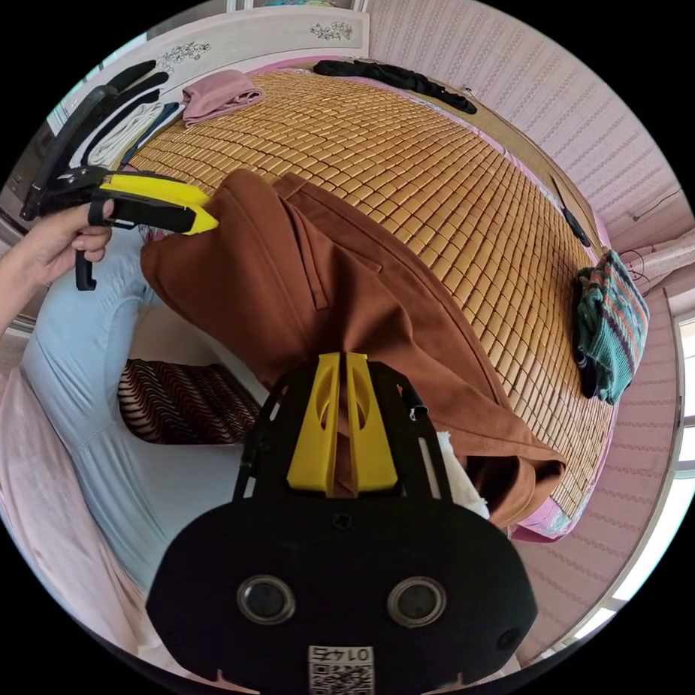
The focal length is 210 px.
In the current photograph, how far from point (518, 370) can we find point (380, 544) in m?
0.342

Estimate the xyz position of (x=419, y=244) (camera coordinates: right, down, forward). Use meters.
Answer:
(0.102, -0.145, 0.269)

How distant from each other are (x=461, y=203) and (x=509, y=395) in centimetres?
34.4

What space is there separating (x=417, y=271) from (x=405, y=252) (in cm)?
3.0

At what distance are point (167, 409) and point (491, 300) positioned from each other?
54.7 centimetres

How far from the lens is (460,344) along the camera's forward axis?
240mm

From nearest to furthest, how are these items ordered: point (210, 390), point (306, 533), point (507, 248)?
point (306, 533)
point (507, 248)
point (210, 390)

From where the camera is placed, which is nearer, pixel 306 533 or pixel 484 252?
pixel 306 533

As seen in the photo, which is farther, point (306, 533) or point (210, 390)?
point (210, 390)

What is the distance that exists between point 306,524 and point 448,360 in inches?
9.37

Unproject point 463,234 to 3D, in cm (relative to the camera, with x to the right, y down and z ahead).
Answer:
(18.8, -18.5, 28.5)

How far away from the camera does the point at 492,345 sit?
10.28 inches

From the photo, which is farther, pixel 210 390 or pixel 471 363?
pixel 210 390

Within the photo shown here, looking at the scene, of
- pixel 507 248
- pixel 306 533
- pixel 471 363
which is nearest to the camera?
pixel 306 533

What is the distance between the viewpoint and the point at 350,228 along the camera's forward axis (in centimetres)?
24.5

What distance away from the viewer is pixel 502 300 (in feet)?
0.908

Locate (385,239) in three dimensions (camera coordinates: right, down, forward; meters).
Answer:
(0.049, -0.138, 0.248)

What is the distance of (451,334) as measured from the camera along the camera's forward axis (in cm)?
23.9

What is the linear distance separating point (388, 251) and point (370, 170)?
0.636 feet

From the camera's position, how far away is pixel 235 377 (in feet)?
2.129

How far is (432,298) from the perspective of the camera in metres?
0.243

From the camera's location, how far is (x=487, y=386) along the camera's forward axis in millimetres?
238

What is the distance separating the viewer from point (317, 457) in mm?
64
